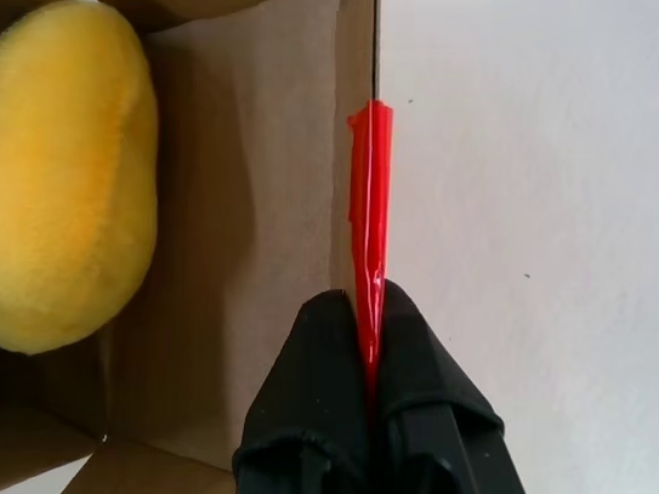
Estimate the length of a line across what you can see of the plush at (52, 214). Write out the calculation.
Physical size: about 9.4 cm
Endpoints: (52, 5), (52, 348)
Size in pixels = 348 - 5 = 343 px
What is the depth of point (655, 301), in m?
0.182
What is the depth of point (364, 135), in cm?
6.9
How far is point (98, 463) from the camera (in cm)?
15.9
